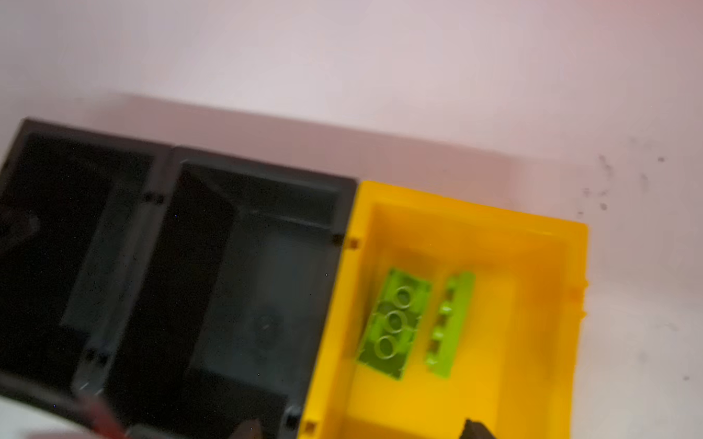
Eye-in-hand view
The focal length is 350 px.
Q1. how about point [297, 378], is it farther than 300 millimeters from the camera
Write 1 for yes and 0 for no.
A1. 0

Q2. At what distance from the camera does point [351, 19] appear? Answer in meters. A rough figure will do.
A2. Roughly 0.33 meters

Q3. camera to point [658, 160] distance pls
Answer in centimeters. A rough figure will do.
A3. Roughly 25 centimeters

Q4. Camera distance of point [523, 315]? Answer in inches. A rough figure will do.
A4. Roughly 9 inches

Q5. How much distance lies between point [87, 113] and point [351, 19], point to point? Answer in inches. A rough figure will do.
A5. Roughly 10 inches

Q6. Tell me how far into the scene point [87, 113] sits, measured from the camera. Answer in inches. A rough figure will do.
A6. Roughly 14 inches

